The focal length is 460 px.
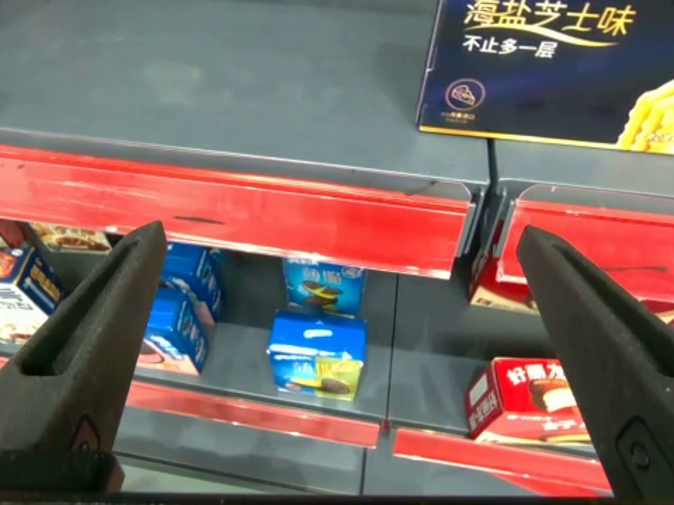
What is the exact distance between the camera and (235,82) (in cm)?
24.6

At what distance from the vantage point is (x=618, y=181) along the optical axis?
0.208m

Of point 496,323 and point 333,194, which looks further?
point 496,323

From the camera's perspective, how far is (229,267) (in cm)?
65.9

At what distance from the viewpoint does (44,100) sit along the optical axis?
0.777ft

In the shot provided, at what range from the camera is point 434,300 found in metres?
0.636

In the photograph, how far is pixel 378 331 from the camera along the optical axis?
2.006 feet

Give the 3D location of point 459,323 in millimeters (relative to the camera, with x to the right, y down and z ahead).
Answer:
(162, 94, 619)

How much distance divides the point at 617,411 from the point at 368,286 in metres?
0.558

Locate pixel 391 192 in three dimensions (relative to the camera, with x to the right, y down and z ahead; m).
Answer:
(0.024, -0.027, 0.211)

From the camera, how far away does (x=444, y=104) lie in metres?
0.211

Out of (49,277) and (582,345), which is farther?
(49,277)

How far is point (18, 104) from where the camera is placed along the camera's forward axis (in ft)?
0.771

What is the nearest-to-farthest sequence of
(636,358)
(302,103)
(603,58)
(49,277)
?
(636,358), (603,58), (302,103), (49,277)

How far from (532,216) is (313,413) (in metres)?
0.421

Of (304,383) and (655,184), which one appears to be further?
(304,383)

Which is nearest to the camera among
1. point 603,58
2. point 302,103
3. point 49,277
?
point 603,58

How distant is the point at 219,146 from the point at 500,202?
0.437ft

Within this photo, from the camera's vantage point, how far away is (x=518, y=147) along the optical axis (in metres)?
0.219

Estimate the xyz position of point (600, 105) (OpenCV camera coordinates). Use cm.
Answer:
(11.2, -6.3, 20.1)

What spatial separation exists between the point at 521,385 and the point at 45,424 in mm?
470

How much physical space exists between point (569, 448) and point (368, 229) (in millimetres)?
458

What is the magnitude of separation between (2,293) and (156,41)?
38.9 cm
